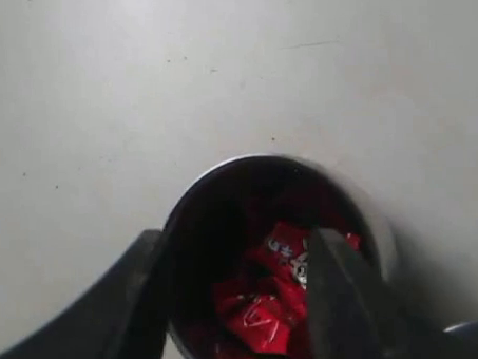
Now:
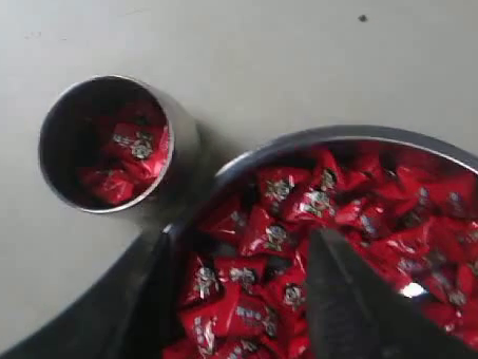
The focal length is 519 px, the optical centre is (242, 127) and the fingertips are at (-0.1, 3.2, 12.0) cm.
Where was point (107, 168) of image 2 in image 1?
[252, 290]
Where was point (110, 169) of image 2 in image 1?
[256, 292]
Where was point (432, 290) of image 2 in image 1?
out of view
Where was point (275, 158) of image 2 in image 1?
out of view
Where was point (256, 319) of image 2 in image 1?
out of view
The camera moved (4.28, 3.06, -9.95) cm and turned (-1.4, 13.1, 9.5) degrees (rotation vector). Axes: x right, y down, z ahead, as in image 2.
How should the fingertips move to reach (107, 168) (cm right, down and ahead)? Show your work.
Match in image 1: (252, 290)
Lens distortion: small
Corrected for the turn = (252, 290) rotated by (1.4, -13.1, -9.5) degrees = (159, 285)
Parallax in y = 285 − 168 = 117 px
Pixels from centre = 285 − 127 = 158 px
Depth = (focal length × move down − pixels from centre × move ahead) ÷ parallax = (519 × 3.06 − 158 × (-9.95)) ÷ 117 = (1588.14 − (-1572.1)) ÷ 117 = 3160.24 ÷ 117 = 27.0 cm
Right of the camera = (x − centre x) × depth ÷ focal length = (107 − 242) × 27.0 ÷ 519 = -7.0 cm
Down from the camera = (y − centre y) × depth ÷ focal length = (168 − 127) × 27.0 ÷ 519 = 2.1 cm
Offset = (right, down, depth) − fingertips = (-7.0, 2.1, 27.0) − (-0.1, 3.2, 12.0) = (-6.9, -1.1, 15.0) cm
Between the fingers? no
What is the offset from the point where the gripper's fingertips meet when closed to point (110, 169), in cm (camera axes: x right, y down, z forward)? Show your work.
Match in image 1: (256, 292)
Lens distortion: small
Corrected for the turn = (256, 292) rotated by (1.4, -13.1, -9.5) degrees = (163, 286)
Parallax in y = 286 − 169 = 117 px
Pixels from centre = 286 − 127 = 159 px
Depth = (focal length × move down − pixels from centre × move ahead) ÷ parallax = (519 × 3.06 − 159 × (-9.95)) ÷ 117 = (1588.14 − (-1582.05)) ÷ 117 = 3170.19 ÷ 117 = 27.1 cm
Right of the camera = (x − centre x) × depth ÷ focal length = (110 − 242) × 27.1 ÷ 519 = -6.9 cm
Down from the camera = (y − centre y) × depth ÷ focal length = (169 − 127) × 27.1 ÷ 519 = 2.2 cm
Offset = (right, down, depth) − fingertips = (-6.9, 2.2, 27.1) − (-0.1, 3.2, 12.0) = (-6.8, -1.0, 15.1) cm
Between the fingers? no
